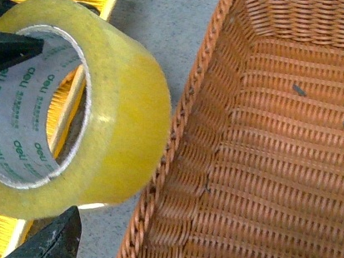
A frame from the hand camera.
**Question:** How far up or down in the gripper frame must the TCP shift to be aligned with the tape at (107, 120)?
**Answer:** Up 0.6 centimetres.

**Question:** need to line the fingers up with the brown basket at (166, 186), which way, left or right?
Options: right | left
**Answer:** left

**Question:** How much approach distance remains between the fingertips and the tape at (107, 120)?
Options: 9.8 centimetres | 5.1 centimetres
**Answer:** 5.1 centimetres

